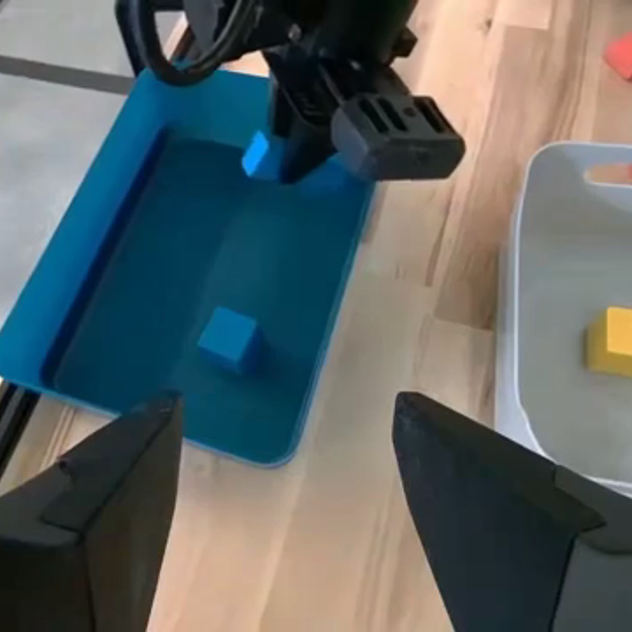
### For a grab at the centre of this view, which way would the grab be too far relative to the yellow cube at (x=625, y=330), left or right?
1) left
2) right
1)

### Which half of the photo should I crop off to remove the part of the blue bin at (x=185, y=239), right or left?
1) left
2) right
1)

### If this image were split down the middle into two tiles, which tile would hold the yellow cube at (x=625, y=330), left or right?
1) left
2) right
2)

